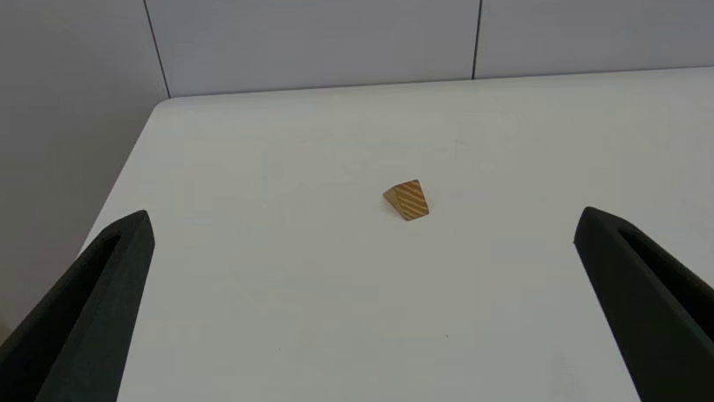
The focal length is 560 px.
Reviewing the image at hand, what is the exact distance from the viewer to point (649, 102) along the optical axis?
0.684 meters

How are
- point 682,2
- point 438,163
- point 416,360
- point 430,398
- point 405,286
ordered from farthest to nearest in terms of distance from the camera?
point 682,2, point 438,163, point 405,286, point 416,360, point 430,398

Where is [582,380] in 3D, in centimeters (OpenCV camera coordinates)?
(15.1, 12.1, 37.3)

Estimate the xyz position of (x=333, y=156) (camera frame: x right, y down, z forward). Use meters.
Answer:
(-0.026, -0.046, 0.609)

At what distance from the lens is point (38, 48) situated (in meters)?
0.718

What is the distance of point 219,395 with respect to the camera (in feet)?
1.203

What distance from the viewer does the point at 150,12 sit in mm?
691

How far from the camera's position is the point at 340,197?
21.61 inches

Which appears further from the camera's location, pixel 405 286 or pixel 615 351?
pixel 405 286

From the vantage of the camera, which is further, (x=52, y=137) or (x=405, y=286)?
(x=52, y=137)

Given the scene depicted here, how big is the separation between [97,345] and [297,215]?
441mm

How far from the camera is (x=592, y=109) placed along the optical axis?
673 mm

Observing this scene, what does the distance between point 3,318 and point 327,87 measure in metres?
0.821

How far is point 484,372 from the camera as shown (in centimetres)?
38.0

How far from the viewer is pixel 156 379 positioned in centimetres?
37.8

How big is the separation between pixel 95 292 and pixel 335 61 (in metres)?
0.664

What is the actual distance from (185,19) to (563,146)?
0.465m

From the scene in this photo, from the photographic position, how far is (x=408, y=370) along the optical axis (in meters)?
0.382

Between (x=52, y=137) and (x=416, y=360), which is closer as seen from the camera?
(x=416, y=360)

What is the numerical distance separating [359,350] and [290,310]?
0.066m

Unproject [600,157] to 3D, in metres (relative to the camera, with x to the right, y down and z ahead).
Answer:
(0.248, -0.043, 0.593)

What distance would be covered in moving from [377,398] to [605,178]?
1.107 ft

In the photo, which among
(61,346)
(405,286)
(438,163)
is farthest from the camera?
(438,163)
